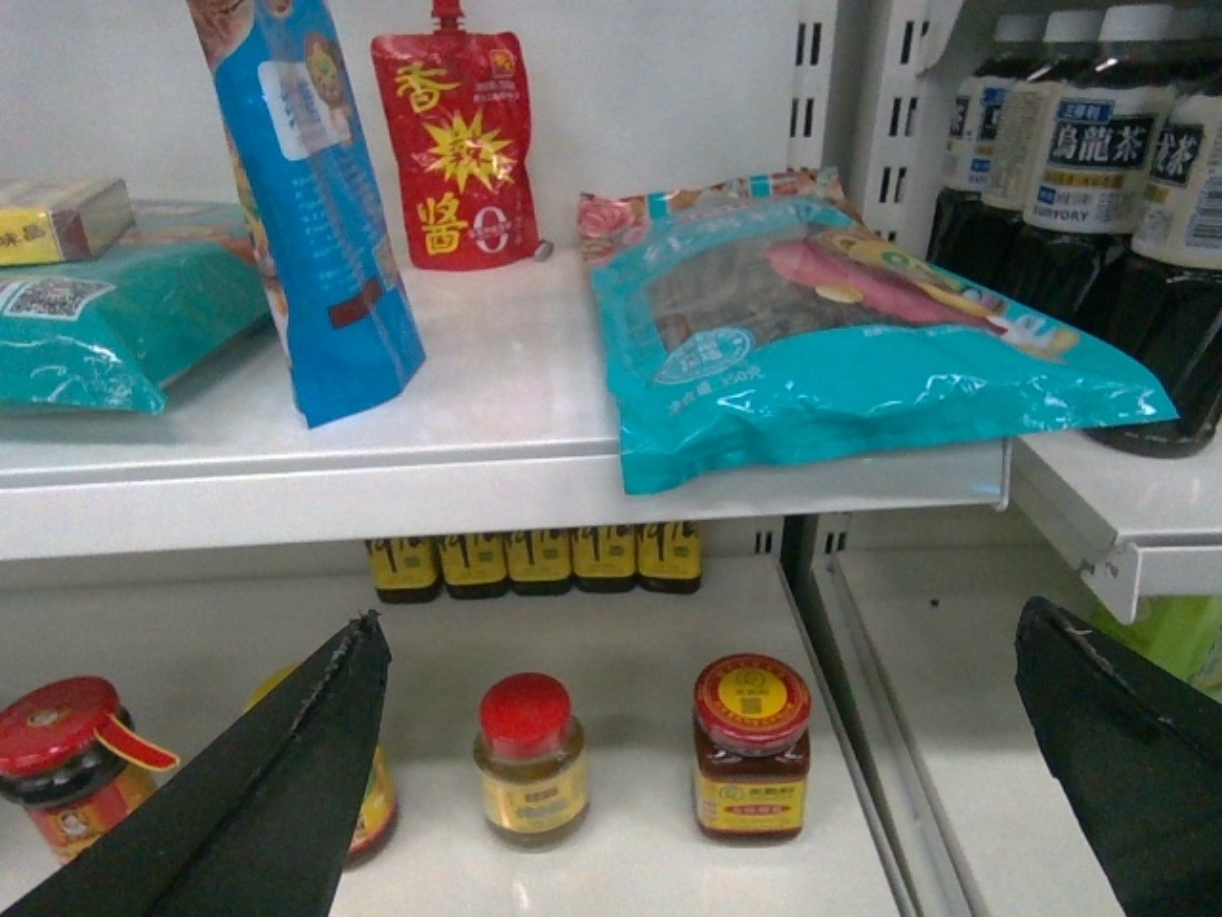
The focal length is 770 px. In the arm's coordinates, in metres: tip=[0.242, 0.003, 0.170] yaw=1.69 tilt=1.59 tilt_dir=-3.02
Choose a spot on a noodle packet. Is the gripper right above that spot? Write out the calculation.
Noodle packet: pixel (302, 170)
Going straight down, the gripper lands: below the image
Gap right in the image ≈ -0.129 m
Gap up in the image ≈ 0.231 m
Image right, in the arm's axes = (cos(yaw), sin(yaw)) = (cos(1.69), sin(1.69)) = (-0.119, 0.993)
Image up, in the arm's axes = (-sin(yaw), cos(yaw)) = (-0.993, -0.119)
Move = gap right * image right + gap up * image up = -0.129 * (-0.119, 0.993) + 0.231 * (-0.993, -0.119) = (-0.214, -0.156) m
New position = tip + move = (0.242, 0.003) + (-0.214, -0.156) = (0.028, -0.153) m
Distance to move = sqrt((-0.214)^2 + (-0.156)^2) = 0.265 m
Lined up (within 0.02 m)? 0.265 >= 0.02, so no
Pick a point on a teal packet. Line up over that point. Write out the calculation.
Teal packet: pixel (774, 335)
Going straight down, the gripper lands: below the image
Gap right in the image ≈ 0.051 m
Gap up in the image ≈ 0.225 m
Image right, in the arm's axes = (cos(yaw), sin(yaw)) = (cos(1.69), sin(1.69)) = (-0.119, 0.993)
Image up, in the arm's axes = (-sin(yaw), cos(yaw)) = (-0.993, -0.119)
Move = gap right * image right + gap up * image up = 0.051 * (-0.119, 0.993) + 0.225 * (-0.993, -0.119) = (-0.229, 0.024) m
New position = tip + move = (0.242, 0.003) + (-0.229, 0.024) = (0.013, 0.027) m
Distance to move = sqrt((-0.229)^2 + 0.024^2) = 0.230 m
Lined up to begin with (within 0.02 m)? 0.230 >= 0.02, so no
